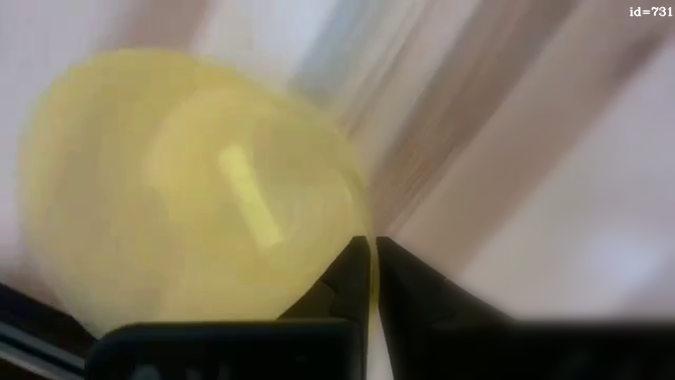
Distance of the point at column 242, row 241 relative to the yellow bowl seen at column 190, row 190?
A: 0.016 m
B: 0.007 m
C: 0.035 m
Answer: C
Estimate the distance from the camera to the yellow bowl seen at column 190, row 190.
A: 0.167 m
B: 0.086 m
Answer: A
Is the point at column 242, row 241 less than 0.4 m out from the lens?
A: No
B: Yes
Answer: B
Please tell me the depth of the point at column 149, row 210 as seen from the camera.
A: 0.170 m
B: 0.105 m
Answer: A
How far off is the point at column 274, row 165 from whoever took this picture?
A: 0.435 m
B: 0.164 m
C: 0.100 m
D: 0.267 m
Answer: B
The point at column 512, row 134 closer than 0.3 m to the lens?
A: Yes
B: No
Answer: A
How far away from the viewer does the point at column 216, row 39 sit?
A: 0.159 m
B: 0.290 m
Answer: A
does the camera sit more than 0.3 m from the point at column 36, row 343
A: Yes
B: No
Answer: B
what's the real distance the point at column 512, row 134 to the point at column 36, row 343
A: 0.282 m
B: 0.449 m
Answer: A
